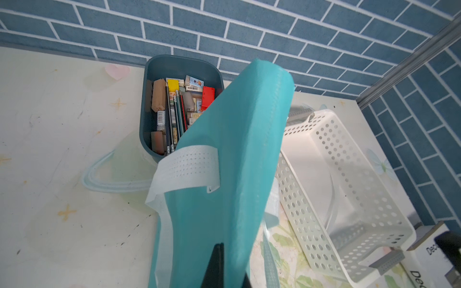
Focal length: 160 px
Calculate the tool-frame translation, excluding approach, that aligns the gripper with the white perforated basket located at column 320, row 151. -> 0.268 meters right / 0.109 meters down
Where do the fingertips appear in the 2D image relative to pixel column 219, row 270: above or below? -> above
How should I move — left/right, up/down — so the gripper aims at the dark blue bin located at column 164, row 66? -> 0.142 meters left / 0.089 meters up
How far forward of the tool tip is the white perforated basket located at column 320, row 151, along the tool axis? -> around 0.343 meters
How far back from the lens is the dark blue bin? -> around 0.374 meters
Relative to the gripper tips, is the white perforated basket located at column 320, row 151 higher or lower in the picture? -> higher
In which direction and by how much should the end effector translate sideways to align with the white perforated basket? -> 0.268 meters right
